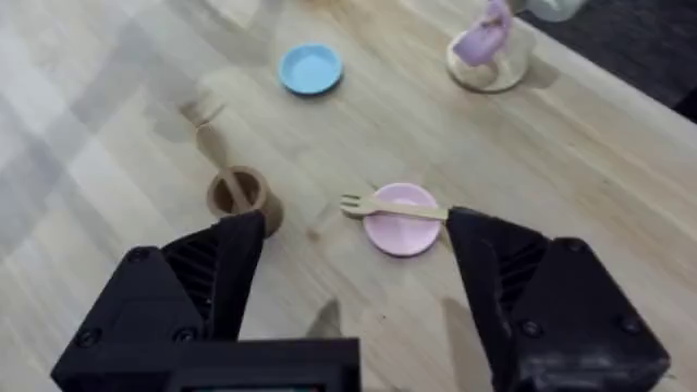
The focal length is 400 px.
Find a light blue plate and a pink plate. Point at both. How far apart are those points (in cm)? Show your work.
Light blue plate: pixel (310, 69), depth ≈ 50.6 cm
Pink plate: pixel (403, 235), depth ≈ 41.1 cm
Difference across the image ≈ 22.7 cm
Depth difference = 50.6 − 41.1 = 9.5 cm
Straight-line distance = √(difference across the image² + depth difference²) = √(22.7² + 9.5²) = 24.6 cm
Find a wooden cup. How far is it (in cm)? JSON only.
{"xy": [265, 201], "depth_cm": 37.8}
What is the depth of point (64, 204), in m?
0.440
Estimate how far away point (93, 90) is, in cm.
50.4
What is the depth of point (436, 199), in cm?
43.2
